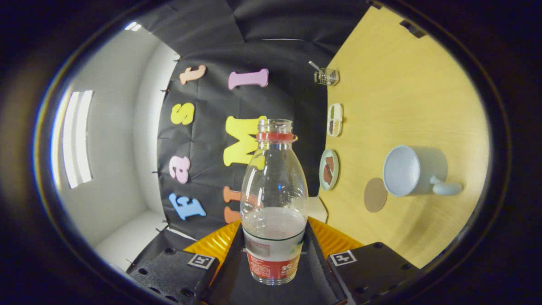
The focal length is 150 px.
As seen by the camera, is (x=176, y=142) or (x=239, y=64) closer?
(x=239, y=64)

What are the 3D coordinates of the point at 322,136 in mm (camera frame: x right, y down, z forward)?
(303, -111, 843)

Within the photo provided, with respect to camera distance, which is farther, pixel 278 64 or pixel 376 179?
pixel 278 64

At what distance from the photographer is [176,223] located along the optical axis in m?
1.088

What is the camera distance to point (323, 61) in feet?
2.665

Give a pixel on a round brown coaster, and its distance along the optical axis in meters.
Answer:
(375,195), 0.290 meters

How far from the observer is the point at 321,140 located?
2.769ft

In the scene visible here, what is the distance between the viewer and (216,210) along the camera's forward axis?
1.003 metres

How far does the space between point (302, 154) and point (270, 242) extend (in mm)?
798

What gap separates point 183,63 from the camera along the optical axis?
101.6 centimetres

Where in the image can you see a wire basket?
(326, 76)

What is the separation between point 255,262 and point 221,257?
0.174 feet

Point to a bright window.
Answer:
(78, 139)

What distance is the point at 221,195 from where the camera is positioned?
986 millimetres

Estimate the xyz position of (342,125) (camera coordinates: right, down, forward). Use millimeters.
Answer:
(294, -132, 563)

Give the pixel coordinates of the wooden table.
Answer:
(409, 96)

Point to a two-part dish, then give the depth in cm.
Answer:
[329, 169], 60.6 cm

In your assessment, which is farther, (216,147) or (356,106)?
(216,147)

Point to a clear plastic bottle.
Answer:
(274, 191)

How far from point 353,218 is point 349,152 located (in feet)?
0.856

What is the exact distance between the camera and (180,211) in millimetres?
1071

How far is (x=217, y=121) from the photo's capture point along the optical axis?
0.975 meters

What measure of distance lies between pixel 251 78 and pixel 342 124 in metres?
0.713
